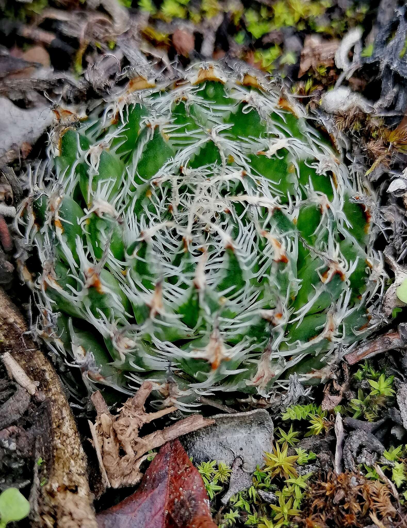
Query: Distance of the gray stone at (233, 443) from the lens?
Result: 10.0cm
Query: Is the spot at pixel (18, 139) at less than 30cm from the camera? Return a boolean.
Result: true
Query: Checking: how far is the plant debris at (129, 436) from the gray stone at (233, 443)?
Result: 1.6cm
